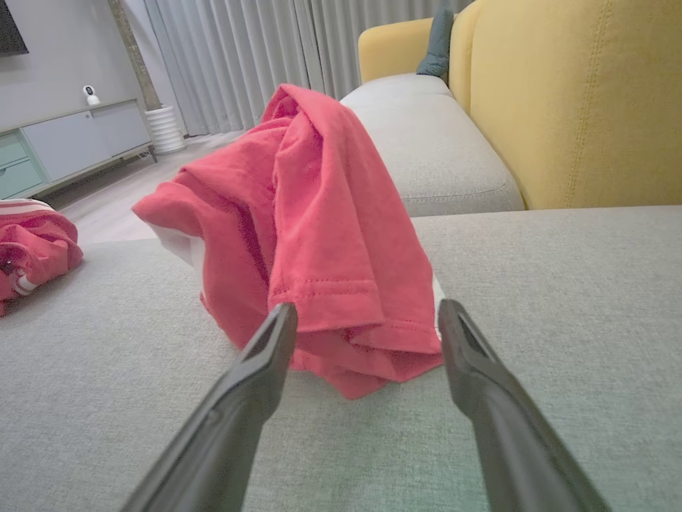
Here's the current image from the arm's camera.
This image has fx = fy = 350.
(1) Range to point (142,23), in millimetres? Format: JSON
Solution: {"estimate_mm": 3436}
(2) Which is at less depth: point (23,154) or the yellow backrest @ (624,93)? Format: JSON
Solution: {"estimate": "yellow backrest @ (624,93)"}
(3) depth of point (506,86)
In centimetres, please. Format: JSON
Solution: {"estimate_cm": 74.3}
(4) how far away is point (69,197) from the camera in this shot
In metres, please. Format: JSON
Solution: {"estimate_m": 2.481}
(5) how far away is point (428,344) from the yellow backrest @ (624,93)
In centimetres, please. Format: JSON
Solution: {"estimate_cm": 42.2}
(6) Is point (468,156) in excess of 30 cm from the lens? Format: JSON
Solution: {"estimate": true}
